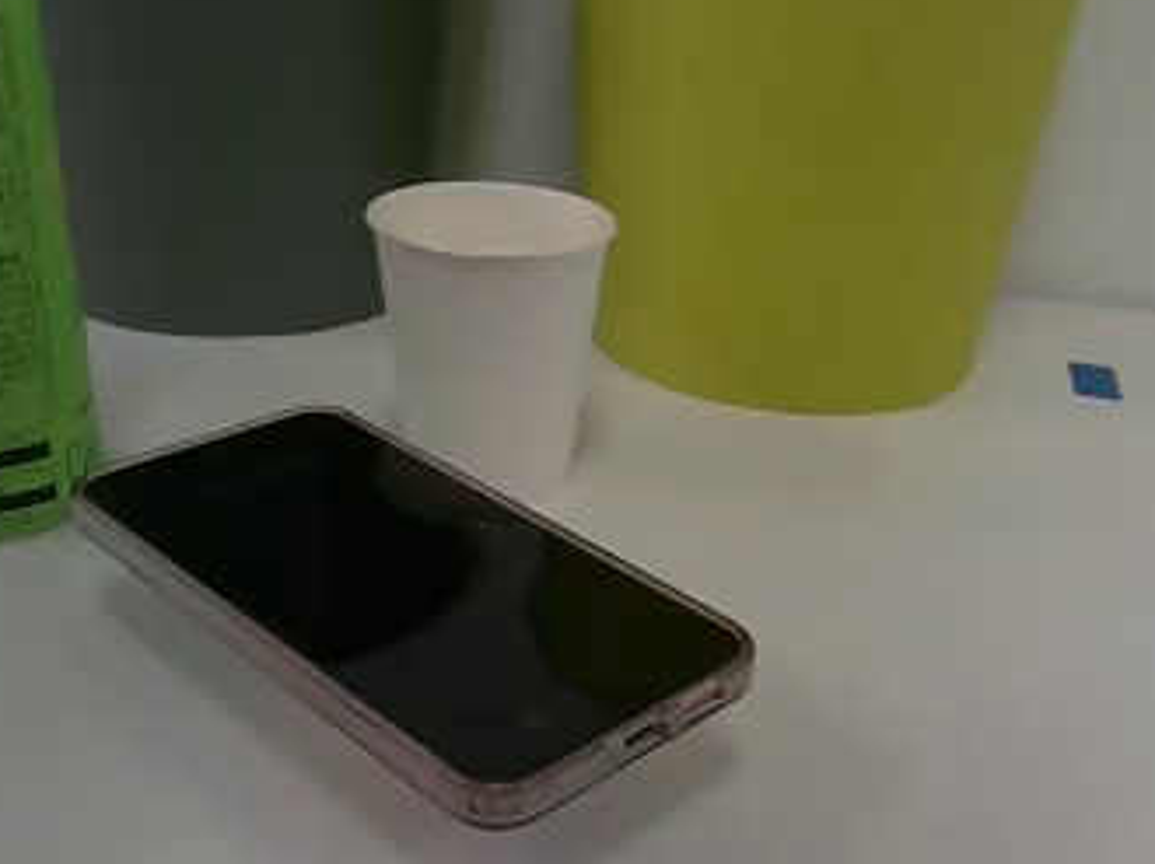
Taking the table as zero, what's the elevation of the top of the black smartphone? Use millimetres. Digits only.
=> 40
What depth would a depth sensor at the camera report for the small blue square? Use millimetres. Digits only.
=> 562
